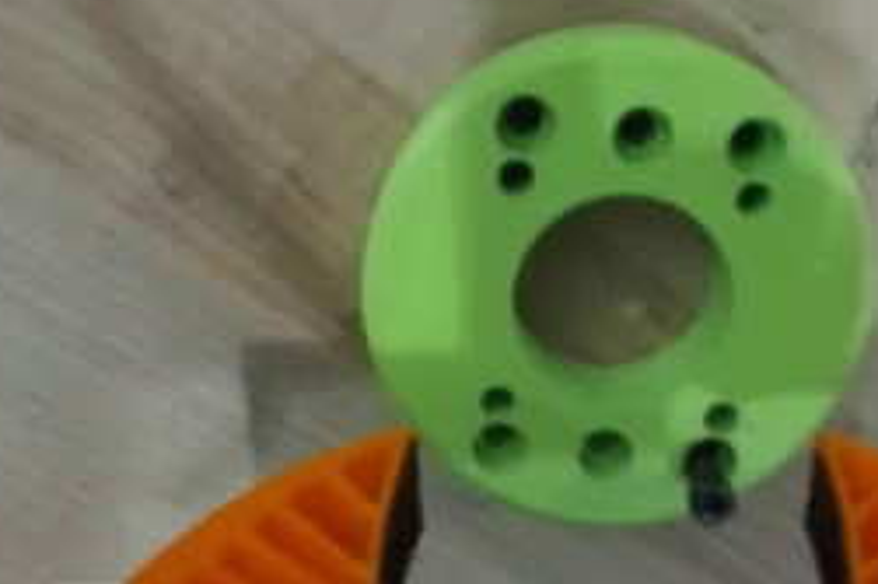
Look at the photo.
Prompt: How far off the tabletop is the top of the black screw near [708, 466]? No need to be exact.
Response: Roughly 3 cm.

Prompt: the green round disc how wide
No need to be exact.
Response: Roughly 8 cm.

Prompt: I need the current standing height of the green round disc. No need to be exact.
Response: Roughly 2 cm.

